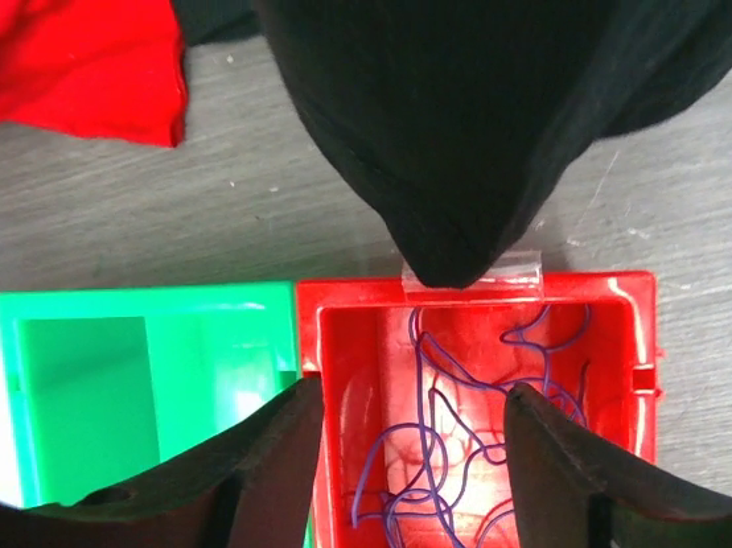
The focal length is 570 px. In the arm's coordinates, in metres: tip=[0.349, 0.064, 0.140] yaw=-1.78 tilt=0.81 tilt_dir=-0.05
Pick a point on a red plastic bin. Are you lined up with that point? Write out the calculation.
Red plastic bin: at (356, 350)
Where the gripper would land if lowered vertically: (455, 343)
Error right in the picture ≈ -0.037 m
Error up in the picture ≈ 0.001 m
Picture right, in the arm's axes = (cos(yaw), sin(yaw)) = (cos(-1.78), sin(-1.78)) = (-0.208, -0.978)
Picture up, in the arm's axes = (-sin(yaw), cos(yaw)) = (0.978, -0.208)
Move = error right × picture right + error up × picture up = -0.037 × (-0.208, -0.978) + 0.001 × (0.978, -0.208) = (0.009, 0.036) m
Target = tip + move = (0.349, 0.064) + (0.009, 0.036) = (0.358, 0.100) m
Distance to move = √(0.009² + 0.036²) = 0.037 m
Lined up (within 0.02 m)? 0.037 ≥ 0.02, so no
